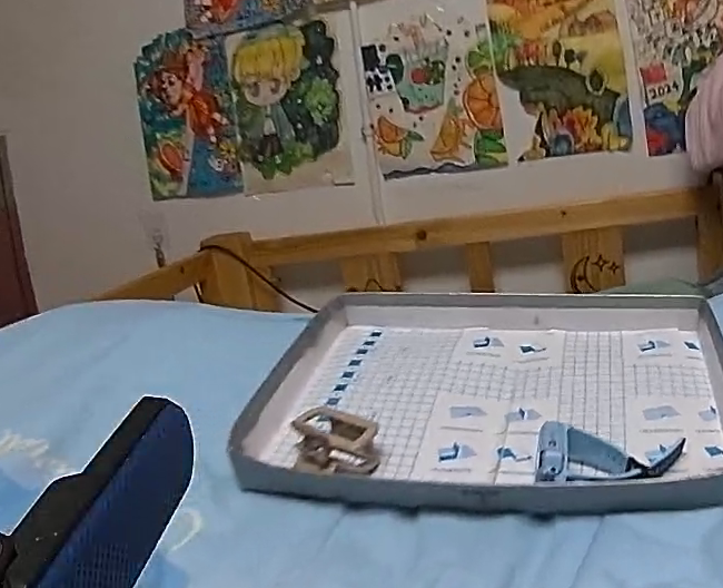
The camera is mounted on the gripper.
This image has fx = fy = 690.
proximity winner the point at (x=52, y=219) vs the point at (x=265, y=134):
The point at (x=265, y=134)
depth of the point at (x=329, y=309):
0.66 m
measured distance the point at (x=52, y=219) to the point at (x=265, y=134):
0.67 m
the point at (x=278, y=33) depth (from camera):
1.39 m
